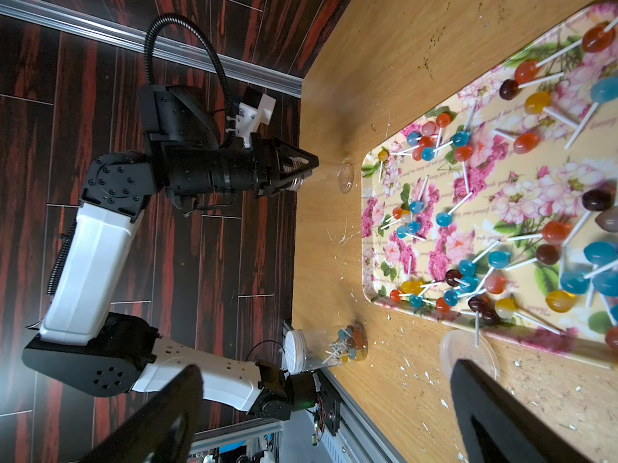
Seen from the hand camera, aiming at the flowered tray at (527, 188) calls for a shift up.
For alignment with the flowered tray, the direction of travel is right.
Straight-line range from the fingertips to the lid at (293, 338): 30.1 centimeters.
The fingertips would draw even with the flowered tray after a forward move of 13.6 centimeters.
